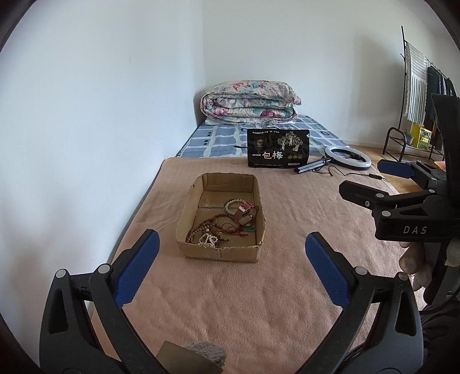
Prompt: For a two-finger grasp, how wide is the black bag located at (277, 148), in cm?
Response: Looks like 15.2 cm.

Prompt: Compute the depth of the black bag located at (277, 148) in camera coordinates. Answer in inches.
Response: It's about 24.6 in away.

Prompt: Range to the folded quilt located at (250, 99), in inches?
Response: Its depth is about 46.3 in.

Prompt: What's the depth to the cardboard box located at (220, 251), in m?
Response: It's about 0.306 m away.

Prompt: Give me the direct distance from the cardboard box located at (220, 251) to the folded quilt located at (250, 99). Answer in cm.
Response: Best guess: 113.4 cm.

